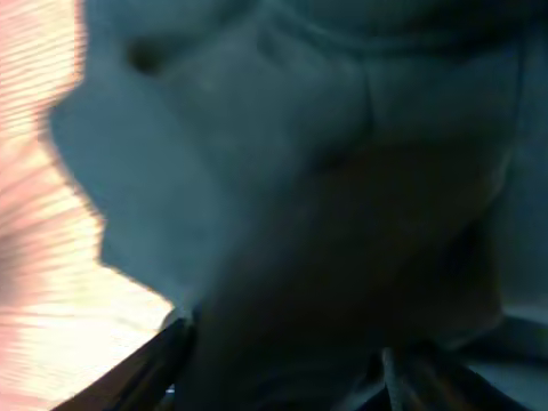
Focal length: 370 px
distance from camera to the spot at pixel x=71, y=211	25 cm
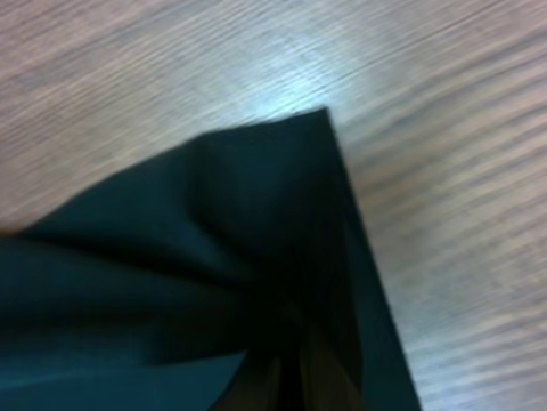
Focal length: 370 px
distance from camera to the spot at pixel x=68, y=204	20 cm
